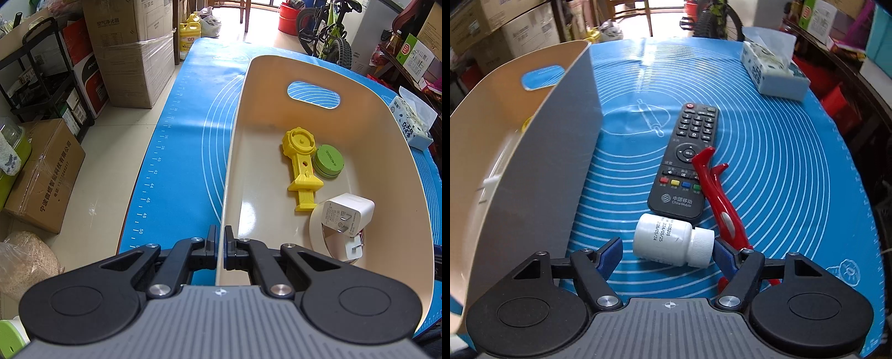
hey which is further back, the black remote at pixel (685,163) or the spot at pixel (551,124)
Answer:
the black remote at pixel (685,163)
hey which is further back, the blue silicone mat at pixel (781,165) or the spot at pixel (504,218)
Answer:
the blue silicone mat at pixel (781,165)
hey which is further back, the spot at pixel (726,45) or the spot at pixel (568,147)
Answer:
the spot at pixel (726,45)
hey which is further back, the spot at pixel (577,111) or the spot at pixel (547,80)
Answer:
the spot at pixel (547,80)
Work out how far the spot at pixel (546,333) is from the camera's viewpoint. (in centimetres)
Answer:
3.7cm
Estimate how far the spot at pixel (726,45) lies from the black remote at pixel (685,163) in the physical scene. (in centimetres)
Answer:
40.5cm
